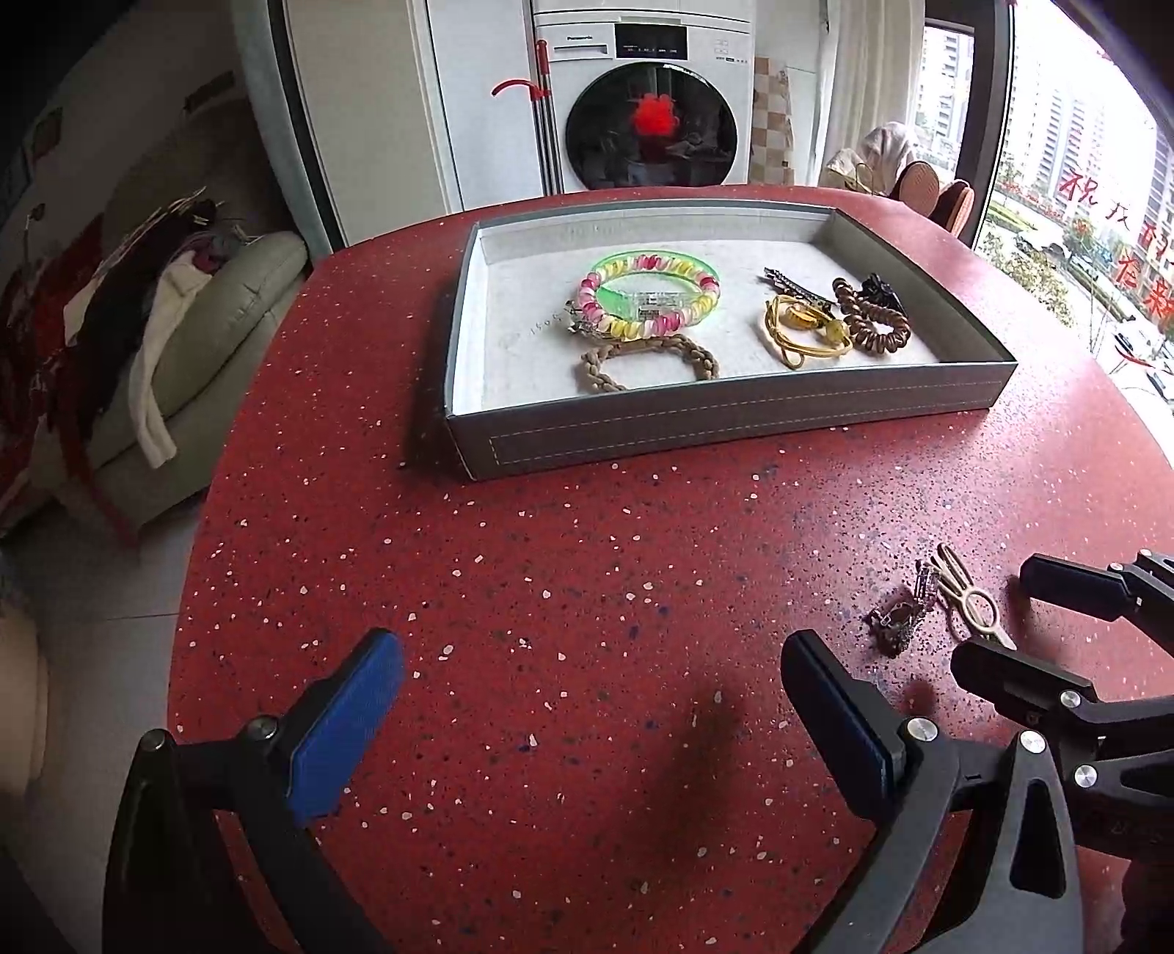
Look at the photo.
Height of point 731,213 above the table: 2.5 centimetres
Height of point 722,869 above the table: 0.0 centimetres
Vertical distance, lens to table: 13.7 centimetres
